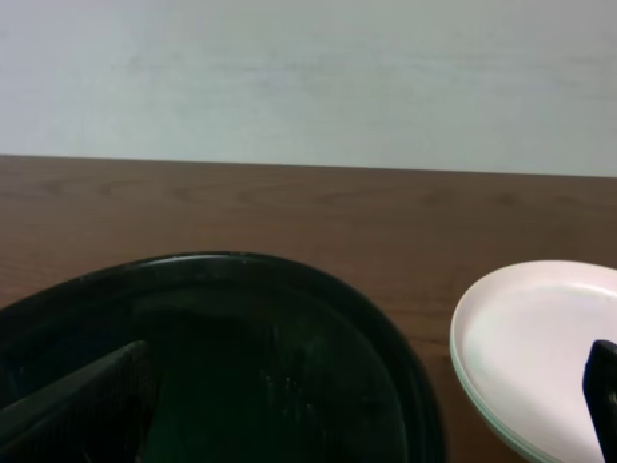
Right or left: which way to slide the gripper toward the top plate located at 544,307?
Right
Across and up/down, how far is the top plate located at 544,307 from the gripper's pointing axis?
5.6 inches to the right, then 5.3 inches down
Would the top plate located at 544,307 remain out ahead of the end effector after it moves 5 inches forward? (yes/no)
Yes
